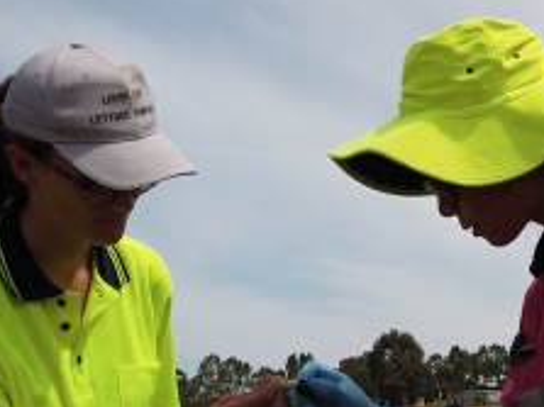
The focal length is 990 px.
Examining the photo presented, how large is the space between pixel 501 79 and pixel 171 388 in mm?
1201

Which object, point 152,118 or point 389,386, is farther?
point 389,386

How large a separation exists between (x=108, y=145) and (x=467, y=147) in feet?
2.35

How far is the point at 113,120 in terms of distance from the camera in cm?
205

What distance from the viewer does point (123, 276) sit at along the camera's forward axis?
237 cm

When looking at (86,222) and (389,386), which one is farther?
(389,386)

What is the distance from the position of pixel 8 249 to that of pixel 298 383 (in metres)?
0.70

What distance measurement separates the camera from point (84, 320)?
220 centimetres

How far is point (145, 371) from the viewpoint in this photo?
2338 mm

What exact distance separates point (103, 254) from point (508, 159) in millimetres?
980

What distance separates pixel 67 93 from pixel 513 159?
34.9 inches

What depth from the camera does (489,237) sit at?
7.02 feet

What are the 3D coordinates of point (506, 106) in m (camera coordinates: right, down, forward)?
(0.48, -0.20, 1.98)

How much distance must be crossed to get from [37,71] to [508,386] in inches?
51.5

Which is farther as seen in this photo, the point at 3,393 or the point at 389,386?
the point at 389,386

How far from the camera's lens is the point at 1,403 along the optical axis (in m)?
1.96

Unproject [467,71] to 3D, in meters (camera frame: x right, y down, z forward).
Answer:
(0.41, -0.28, 2.04)

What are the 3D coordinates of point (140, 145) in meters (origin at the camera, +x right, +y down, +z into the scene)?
(-0.26, -0.12, 2.08)

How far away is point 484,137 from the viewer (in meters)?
1.97

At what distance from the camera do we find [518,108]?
1958 millimetres

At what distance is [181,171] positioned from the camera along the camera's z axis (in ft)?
6.82
